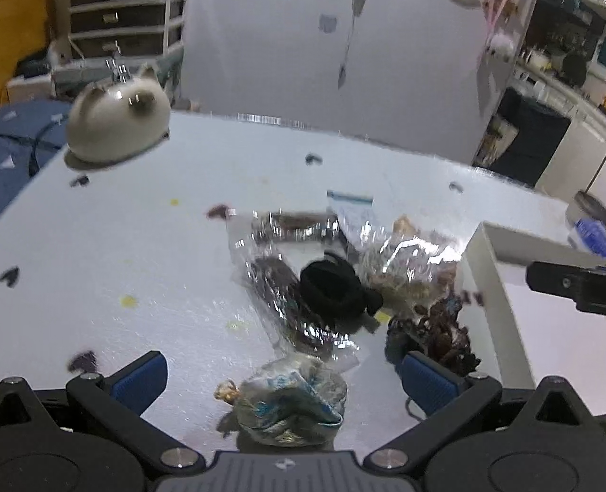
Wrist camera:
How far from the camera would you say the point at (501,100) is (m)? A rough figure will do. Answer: 1.12 metres
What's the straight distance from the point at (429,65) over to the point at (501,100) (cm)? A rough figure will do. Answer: 33 centimetres
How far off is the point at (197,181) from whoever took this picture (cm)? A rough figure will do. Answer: 47 centimetres
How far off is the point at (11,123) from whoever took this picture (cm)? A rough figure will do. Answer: 64 centimetres
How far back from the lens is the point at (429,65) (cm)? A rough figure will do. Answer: 106 centimetres
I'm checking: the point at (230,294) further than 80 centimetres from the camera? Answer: No
